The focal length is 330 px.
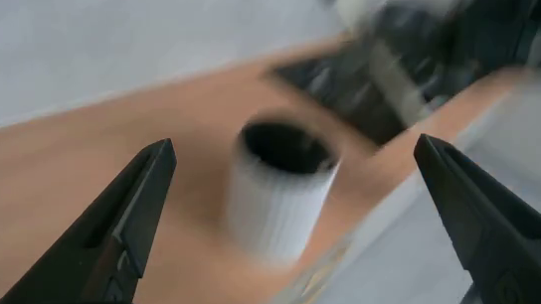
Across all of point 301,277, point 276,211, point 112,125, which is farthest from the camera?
point 112,125

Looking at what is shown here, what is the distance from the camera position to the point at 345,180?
718 mm

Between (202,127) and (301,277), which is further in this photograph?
(202,127)

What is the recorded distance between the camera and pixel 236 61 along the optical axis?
41.12 inches

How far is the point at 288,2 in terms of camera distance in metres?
1.05

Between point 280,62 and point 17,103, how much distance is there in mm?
752

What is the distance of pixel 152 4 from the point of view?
725mm

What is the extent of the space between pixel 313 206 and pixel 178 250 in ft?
0.81

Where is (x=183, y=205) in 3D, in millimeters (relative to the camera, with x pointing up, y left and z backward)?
(-98, 161, -595)

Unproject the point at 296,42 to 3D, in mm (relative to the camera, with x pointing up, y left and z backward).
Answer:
(405, -97, -1201)

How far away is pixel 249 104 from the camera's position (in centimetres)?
89.6

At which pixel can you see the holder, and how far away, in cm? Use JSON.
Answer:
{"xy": [275, 208], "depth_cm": 41.3}

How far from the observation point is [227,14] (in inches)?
35.23

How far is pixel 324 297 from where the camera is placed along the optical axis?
1.33 meters

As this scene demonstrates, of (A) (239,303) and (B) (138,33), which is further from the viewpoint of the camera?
(B) (138,33)

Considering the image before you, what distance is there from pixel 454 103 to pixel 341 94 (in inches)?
14.87

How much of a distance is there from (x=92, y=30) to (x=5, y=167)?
1.035ft

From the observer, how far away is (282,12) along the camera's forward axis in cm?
105.7
